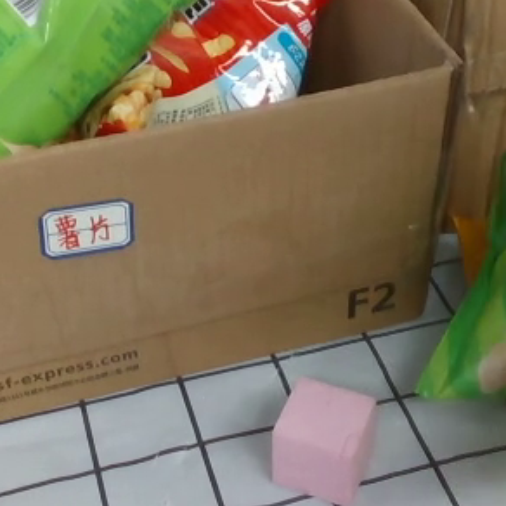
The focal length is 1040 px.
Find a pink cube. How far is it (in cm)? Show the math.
Location: (324, 427)
Opposite edges: (306, 492), (340, 388)
Apparent size = sqrt((340 - 306)^2 + (492 - 388)^2) = 109 px
Real size ≈ 4.7 cm
Depth = focal length * real size / apparent size = 1040 * 4.7 / 109 = 44.8 cm
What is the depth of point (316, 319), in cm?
50.6
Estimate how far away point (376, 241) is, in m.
0.480
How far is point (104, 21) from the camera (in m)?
0.413
